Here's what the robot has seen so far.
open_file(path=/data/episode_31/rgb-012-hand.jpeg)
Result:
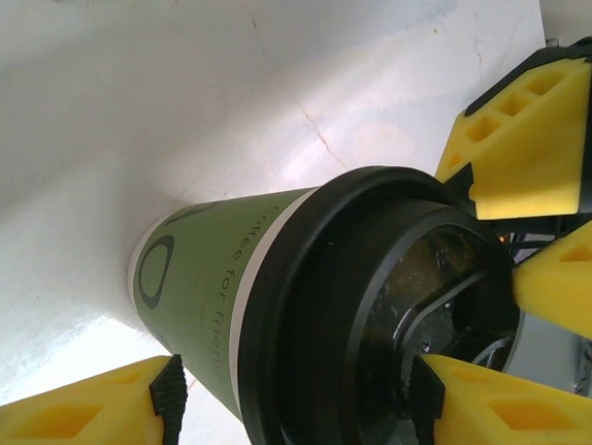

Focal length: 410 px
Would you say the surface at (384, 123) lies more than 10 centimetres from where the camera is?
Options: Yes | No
Yes
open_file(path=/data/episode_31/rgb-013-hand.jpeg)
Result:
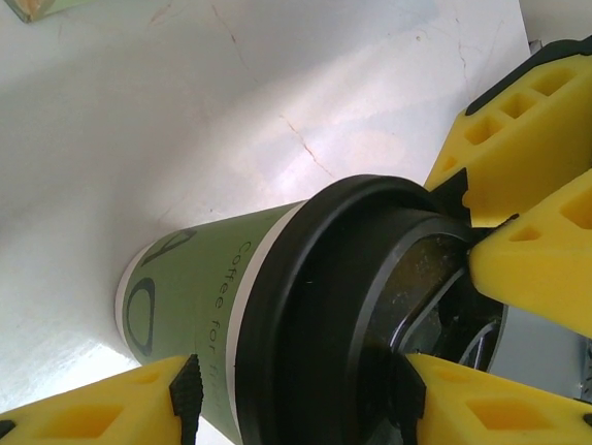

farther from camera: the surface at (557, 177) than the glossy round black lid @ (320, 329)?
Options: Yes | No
Yes
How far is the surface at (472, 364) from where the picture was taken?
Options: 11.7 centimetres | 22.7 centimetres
11.7 centimetres
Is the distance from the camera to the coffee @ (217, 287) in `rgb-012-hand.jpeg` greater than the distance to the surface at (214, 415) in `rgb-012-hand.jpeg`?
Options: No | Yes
No
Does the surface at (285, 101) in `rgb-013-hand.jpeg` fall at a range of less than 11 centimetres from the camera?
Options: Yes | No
No
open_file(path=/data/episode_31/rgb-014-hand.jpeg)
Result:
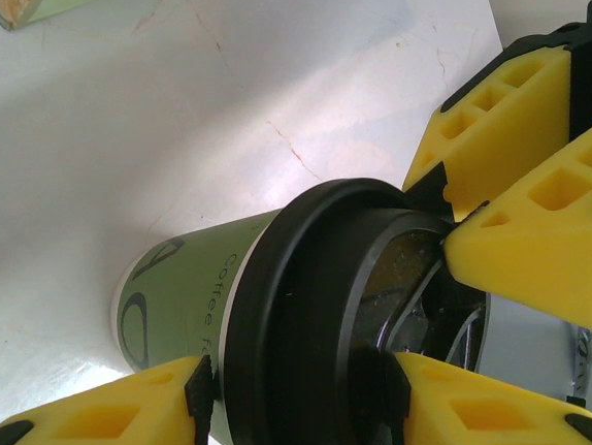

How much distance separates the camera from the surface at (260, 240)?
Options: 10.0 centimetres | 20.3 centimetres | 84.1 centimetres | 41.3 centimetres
10.0 centimetres
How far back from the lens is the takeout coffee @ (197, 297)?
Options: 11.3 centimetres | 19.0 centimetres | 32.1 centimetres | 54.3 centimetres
11.3 centimetres
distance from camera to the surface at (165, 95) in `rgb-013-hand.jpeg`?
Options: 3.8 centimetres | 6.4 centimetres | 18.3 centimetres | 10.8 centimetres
18.3 centimetres
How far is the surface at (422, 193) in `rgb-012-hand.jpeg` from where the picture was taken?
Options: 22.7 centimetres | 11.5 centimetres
11.5 centimetres
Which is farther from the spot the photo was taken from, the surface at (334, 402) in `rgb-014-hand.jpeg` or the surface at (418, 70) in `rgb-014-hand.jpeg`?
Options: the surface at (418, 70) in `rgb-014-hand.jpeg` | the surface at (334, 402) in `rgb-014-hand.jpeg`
the surface at (418, 70) in `rgb-014-hand.jpeg`
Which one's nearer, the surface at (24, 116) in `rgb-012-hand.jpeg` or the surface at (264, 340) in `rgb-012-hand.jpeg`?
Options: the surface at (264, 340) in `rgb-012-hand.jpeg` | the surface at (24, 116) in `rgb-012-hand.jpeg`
the surface at (264, 340) in `rgb-012-hand.jpeg`
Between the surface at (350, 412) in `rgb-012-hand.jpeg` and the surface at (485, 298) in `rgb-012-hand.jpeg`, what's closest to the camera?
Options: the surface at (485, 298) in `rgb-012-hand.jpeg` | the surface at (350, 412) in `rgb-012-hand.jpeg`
the surface at (350, 412) in `rgb-012-hand.jpeg`
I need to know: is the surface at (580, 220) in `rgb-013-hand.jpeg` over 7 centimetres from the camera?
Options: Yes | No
Yes
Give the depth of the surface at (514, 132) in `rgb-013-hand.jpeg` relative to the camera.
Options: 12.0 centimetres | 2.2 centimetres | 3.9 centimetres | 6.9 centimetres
12.0 centimetres
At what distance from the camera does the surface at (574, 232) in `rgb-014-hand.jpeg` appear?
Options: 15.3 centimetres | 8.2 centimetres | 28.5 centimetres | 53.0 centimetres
8.2 centimetres
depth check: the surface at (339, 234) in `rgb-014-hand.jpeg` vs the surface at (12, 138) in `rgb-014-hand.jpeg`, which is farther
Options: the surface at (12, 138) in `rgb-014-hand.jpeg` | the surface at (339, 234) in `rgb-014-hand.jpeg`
the surface at (12, 138) in `rgb-014-hand.jpeg`
